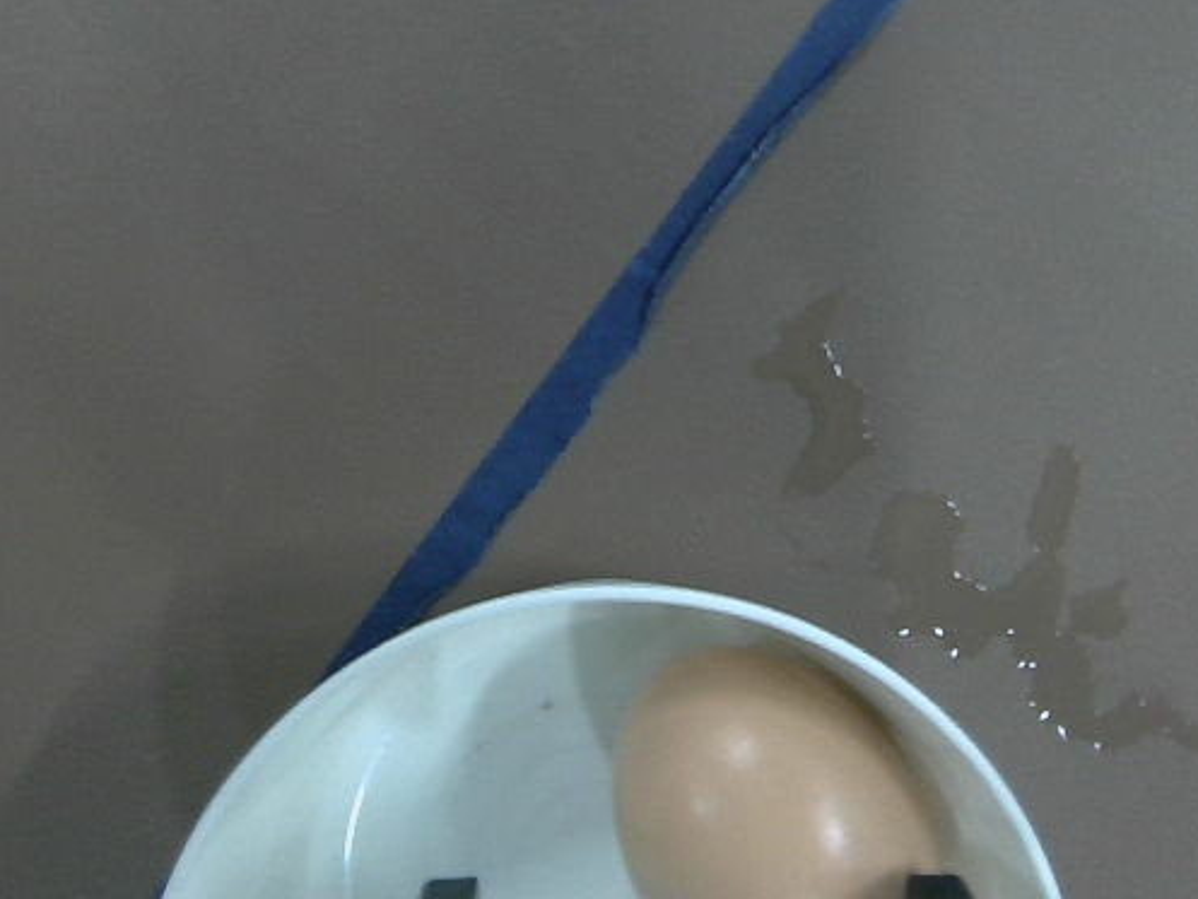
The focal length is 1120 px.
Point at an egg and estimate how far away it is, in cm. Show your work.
Location: (765, 784)
Edge pixels: (615, 773), (912, 773)
Size in pixels = 912 − 615 = 297 px
Real size ≈ 4.7 cm
Depth = focal length × real size / size in pixels = 1120 × 4.7 / 297 = 17.7 cm
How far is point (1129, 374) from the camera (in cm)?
19.2
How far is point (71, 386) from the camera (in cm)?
18.9
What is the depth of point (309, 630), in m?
0.192
